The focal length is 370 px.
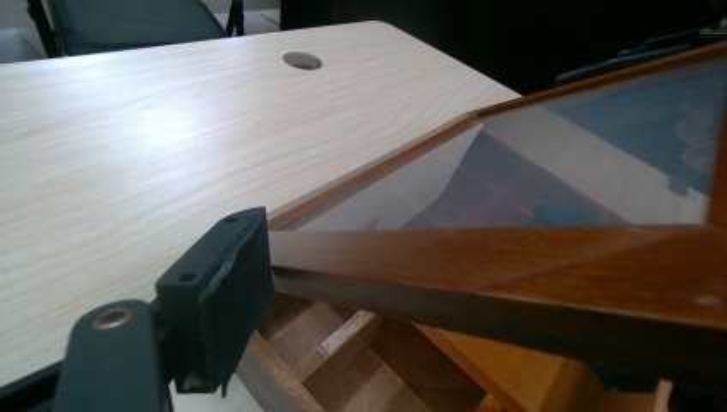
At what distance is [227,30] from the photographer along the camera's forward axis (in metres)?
1.053

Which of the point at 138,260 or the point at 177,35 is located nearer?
the point at 138,260

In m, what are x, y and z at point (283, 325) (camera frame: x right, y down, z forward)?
(-0.046, 0.068, 0.213)

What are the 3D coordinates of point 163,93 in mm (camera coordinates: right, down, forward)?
(-191, -108, 353)

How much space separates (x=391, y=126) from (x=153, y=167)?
0.763 ft

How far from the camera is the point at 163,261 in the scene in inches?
8.96

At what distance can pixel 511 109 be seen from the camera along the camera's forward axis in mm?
299

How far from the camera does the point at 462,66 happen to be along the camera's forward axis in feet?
1.908

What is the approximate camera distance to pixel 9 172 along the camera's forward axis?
24.9cm

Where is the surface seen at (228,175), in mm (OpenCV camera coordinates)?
(-106, -24, 293)

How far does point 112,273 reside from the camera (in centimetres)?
21.4

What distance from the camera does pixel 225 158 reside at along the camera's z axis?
0.306 m

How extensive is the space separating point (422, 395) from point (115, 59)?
419 mm

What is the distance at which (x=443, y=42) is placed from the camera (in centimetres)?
110.2

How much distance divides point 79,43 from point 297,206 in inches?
36.77

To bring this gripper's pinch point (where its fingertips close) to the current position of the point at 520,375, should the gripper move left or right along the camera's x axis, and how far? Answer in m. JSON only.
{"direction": "right", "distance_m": 0.081}

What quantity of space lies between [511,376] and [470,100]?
377mm

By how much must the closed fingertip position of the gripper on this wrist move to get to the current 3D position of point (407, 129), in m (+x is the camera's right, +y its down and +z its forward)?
(0.038, -0.091, 0.291)

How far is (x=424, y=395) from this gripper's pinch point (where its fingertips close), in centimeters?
12.5

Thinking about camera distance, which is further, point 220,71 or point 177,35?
point 177,35

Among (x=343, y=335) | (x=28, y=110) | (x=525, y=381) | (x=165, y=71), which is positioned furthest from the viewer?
(x=165, y=71)

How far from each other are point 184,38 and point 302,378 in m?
1.023

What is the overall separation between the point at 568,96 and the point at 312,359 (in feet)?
0.832

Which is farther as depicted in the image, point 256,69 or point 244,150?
point 256,69

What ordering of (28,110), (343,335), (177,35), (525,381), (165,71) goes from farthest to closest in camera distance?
1. (177,35)
2. (165,71)
3. (28,110)
4. (525,381)
5. (343,335)

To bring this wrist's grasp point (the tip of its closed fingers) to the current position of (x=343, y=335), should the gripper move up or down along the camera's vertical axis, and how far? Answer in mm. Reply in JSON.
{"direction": "down", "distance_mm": 49}

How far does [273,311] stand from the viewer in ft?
0.716
